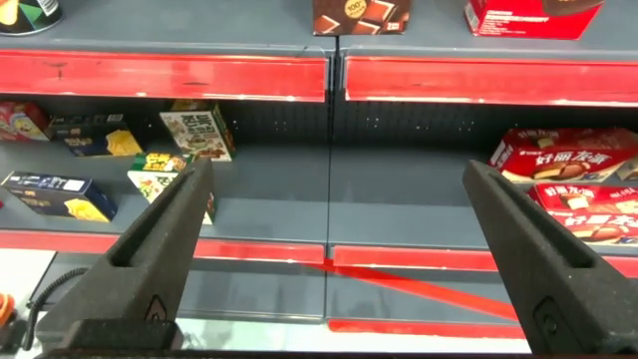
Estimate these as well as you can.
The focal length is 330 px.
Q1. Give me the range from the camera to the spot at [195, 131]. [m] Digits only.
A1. 0.667

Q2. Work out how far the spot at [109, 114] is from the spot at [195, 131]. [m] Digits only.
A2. 0.252

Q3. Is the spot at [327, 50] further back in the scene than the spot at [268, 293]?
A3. no

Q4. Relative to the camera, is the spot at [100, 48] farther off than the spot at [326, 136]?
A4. no

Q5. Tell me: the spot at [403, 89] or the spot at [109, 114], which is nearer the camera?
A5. spot at [403, 89]

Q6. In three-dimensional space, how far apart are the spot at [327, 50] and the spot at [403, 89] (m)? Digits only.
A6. 0.083

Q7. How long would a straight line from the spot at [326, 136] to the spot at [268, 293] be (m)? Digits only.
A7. 0.499

